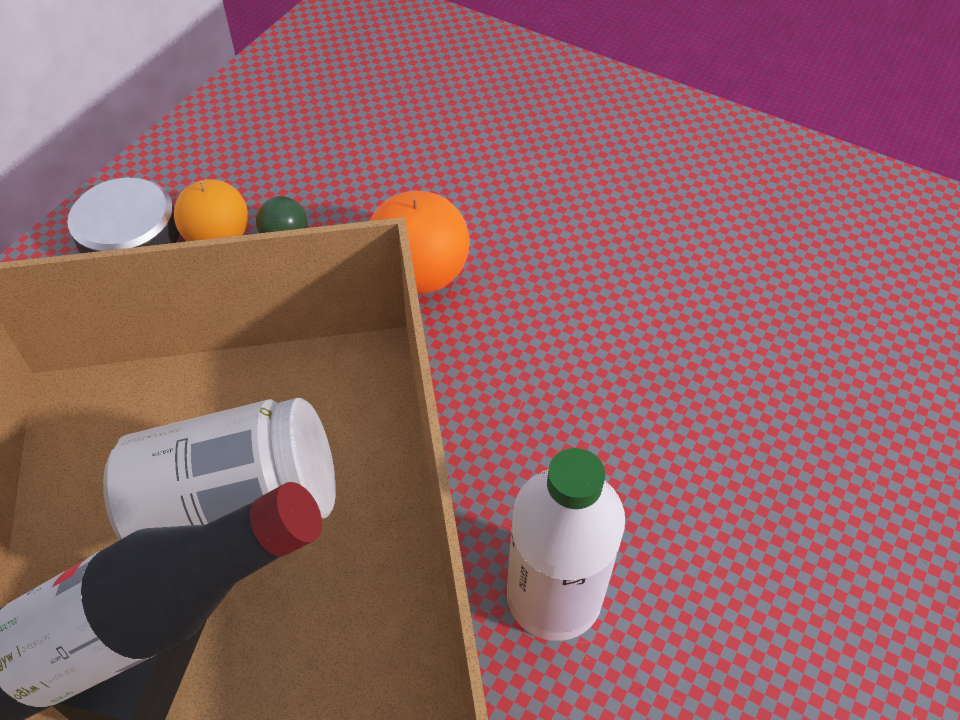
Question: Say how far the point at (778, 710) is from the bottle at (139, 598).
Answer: Around 38.8 cm.

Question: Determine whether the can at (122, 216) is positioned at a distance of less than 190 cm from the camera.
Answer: Yes.

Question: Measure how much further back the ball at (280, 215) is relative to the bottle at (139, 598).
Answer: Around 33.5 cm.

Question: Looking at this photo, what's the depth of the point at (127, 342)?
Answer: Around 72.4 cm.

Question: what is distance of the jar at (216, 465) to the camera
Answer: Around 53.8 cm.

